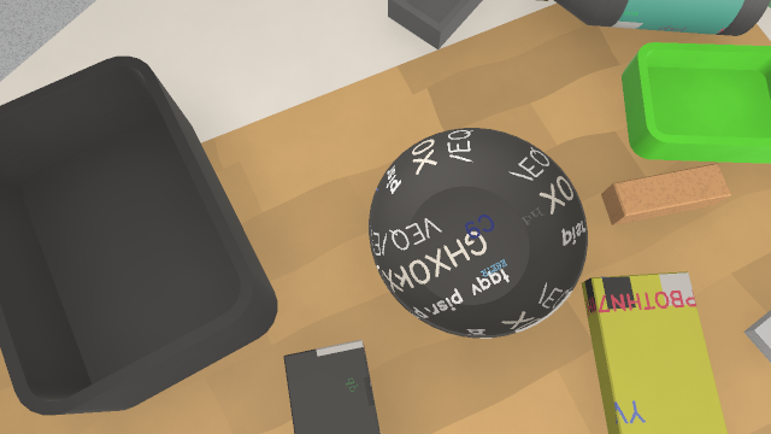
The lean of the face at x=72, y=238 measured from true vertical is 90°.
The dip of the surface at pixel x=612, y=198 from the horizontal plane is 89°.
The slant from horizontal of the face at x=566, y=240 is 62°.
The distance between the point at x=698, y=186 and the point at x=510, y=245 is 0.113 m.
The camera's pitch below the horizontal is 72°.
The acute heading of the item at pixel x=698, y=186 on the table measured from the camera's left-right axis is 11°.
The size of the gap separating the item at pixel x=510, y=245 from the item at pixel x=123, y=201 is 0.058 m.
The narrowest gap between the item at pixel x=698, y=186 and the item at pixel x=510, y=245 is 0.033 m.
